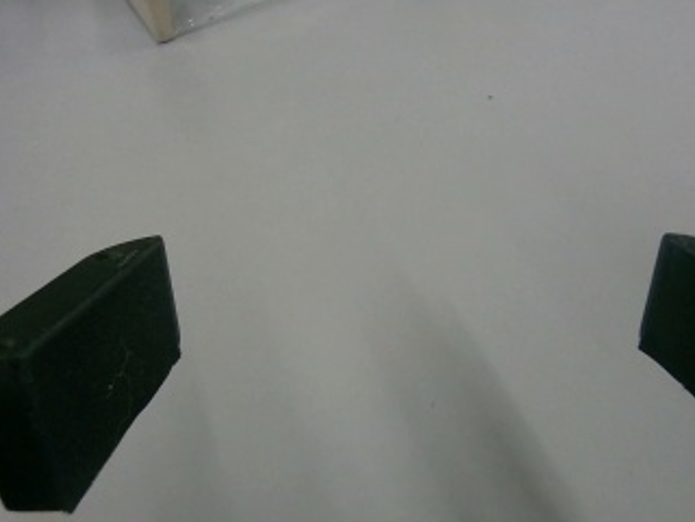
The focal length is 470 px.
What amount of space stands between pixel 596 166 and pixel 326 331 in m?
0.133

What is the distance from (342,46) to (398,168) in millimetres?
98

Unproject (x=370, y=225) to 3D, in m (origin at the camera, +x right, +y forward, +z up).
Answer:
(0.010, 0.194, 0.015)

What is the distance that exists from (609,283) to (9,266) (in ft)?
0.796

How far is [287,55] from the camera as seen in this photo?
0.868 feet

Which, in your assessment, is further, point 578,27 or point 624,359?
point 578,27

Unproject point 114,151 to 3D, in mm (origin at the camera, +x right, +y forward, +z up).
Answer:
(-115, 240, 54)

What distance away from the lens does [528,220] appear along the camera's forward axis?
0.184 metres

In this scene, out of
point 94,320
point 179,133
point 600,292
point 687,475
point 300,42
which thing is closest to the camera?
point 94,320

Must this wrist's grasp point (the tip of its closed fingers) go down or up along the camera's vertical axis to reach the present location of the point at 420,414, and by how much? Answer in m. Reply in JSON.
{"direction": "down", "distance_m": 0.043}

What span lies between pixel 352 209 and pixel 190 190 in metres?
0.077

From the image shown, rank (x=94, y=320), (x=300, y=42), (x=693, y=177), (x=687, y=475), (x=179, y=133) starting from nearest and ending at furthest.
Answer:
(x=94, y=320), (x=687, y=475), (x=693, y=177), (x=179, y=133), (x=300, y=42)

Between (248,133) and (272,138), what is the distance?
1.3 centimetres

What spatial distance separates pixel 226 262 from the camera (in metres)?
0.194

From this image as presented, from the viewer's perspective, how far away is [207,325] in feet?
0.589

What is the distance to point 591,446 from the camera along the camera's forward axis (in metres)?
0.138

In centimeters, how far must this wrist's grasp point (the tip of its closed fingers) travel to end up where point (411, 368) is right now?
5.7

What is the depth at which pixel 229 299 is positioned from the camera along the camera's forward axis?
185 mm

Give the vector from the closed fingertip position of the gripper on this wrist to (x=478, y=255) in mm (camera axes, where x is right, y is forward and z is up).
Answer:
(35, 67, 9)

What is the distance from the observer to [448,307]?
0.555 feet

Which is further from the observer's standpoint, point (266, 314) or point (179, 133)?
point (179, 133)

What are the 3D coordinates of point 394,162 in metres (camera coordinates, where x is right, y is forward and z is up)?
(0.021, 0.211, 0.044)

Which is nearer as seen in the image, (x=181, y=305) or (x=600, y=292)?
(x=600, y=292)

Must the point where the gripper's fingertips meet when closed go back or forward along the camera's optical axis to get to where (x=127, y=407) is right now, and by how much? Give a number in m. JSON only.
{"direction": "back", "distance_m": 0.036}

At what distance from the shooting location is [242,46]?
0.275 metres

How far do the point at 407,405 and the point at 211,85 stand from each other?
7.82 inches

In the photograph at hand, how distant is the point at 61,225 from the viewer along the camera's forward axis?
21.8 cm
